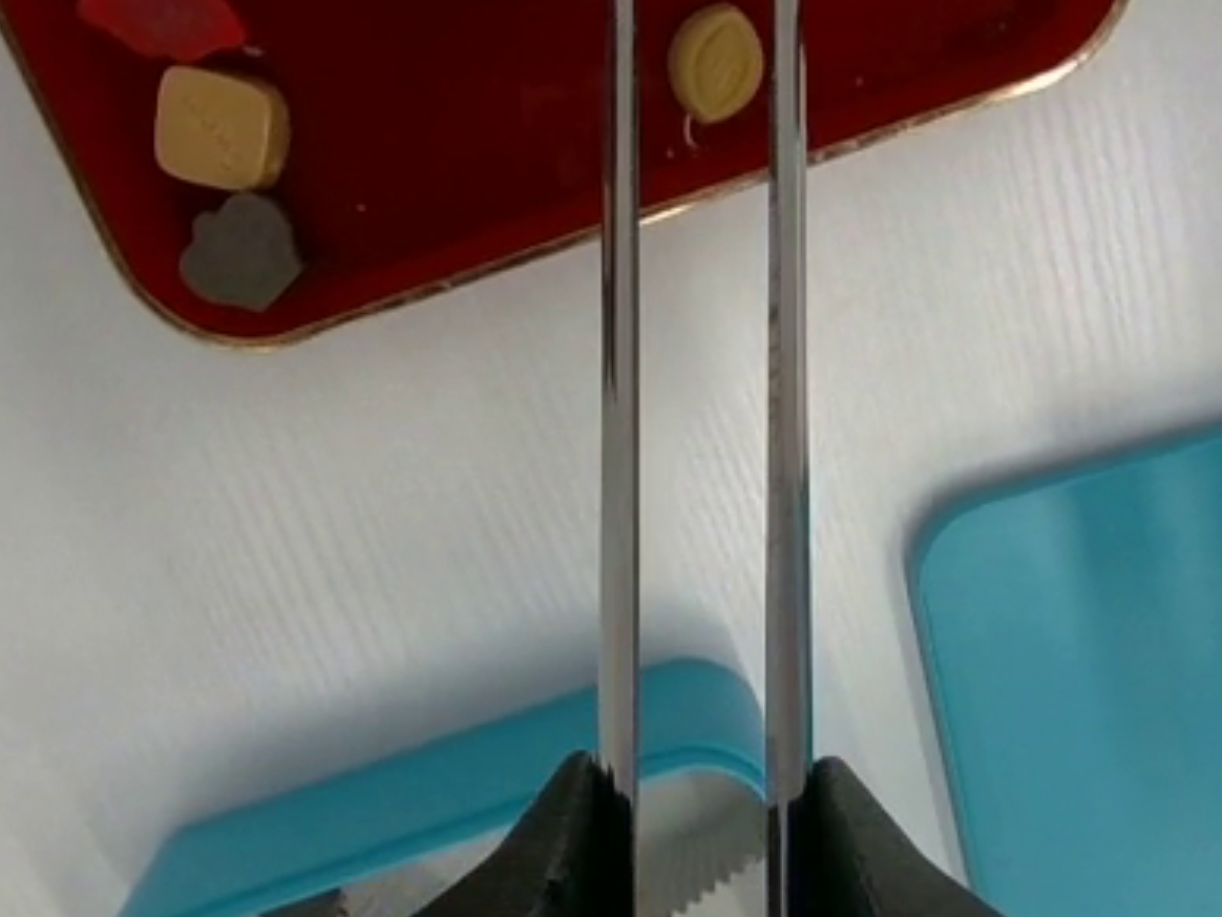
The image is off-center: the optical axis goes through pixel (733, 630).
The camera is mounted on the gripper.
Input: Estimate the offset from the camera to the tan square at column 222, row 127 in m, expressed along x right, y down, z forward.
Output: (-0.113, -0.112, 0.272)
